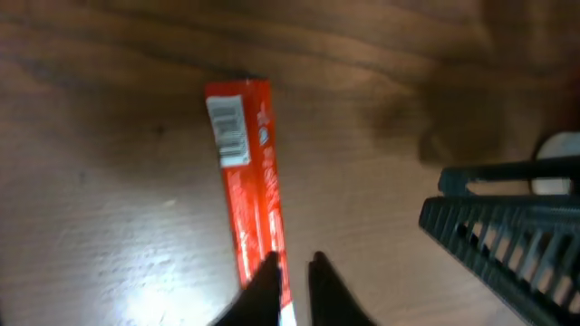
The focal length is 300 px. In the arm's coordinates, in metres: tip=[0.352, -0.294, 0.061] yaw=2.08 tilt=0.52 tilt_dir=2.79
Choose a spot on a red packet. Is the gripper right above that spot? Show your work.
Red packet: pixel (249, 182)
Going straight down, the gripper lands at: (245, 217)
Error right in the image ≈ 0.003 m
Error up in the image ≈ 0.017 m
Image right, in the arm's axes = (cos(yaw), sin(yaw)) = (cos(2.08), sin(2.08)) = (-0.487, 0.873)
Image up, in the arm's axes = (-sin(yaw), cos(yaw)) = (-0.873, -0.487)
Move = error right * image right + error up * image up = 0.003 * (-0.487, 0.873) + 0.017 * (-0.873, -0.487) = (-0.016, -0.006) m
New position = tip + move = (0.352, -0.294) + (-0.016, -0.006) = (0.336, -0.300) m
Distance to move = sqrt((-0.016)^2 + (-0.006)^2) = 0.017 m
Lined up (within 0.02 m)? 0.017 < 0.02, so yes
